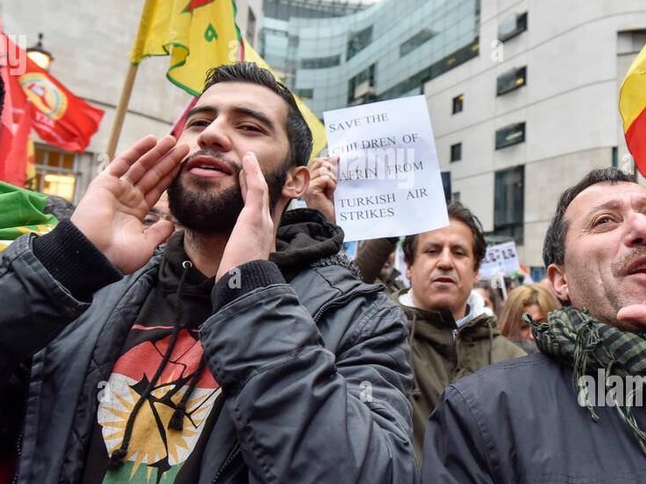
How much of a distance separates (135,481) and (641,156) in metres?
2.60

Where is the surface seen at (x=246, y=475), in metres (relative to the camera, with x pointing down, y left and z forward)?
(0.58, 0.19, 1.55)

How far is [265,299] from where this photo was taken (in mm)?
1505

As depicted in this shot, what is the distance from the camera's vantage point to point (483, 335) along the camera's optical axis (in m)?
3.46

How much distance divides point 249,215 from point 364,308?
460 millimetres

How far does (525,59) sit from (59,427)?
112ft

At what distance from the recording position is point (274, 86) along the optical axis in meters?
2.36

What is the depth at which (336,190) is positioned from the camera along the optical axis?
3.55 m

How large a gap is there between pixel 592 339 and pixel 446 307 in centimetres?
180

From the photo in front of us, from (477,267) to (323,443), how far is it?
107 inches

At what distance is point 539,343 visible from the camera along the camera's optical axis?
6.10ft

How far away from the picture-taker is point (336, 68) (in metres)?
52.2

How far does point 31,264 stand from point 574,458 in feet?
4.90

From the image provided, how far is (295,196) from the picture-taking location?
91.9 inches

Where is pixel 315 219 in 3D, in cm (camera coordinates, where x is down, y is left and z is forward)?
(-9, 2, 223)

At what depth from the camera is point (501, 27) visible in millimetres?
33726

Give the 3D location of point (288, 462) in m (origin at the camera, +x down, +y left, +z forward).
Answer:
(0.48, 0.07, 1.35)

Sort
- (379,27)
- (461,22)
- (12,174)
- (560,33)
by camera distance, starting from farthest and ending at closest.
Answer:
(379,27), (461,22), (560,33), (12,174)

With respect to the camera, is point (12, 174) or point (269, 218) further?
point (12, 174)

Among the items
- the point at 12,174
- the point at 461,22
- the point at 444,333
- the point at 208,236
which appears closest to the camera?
the point at 208,236

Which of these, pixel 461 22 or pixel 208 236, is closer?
pixel 208 236

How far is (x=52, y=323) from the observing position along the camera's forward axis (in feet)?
5.03

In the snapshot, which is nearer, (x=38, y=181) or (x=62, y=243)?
(x=62, y=243)
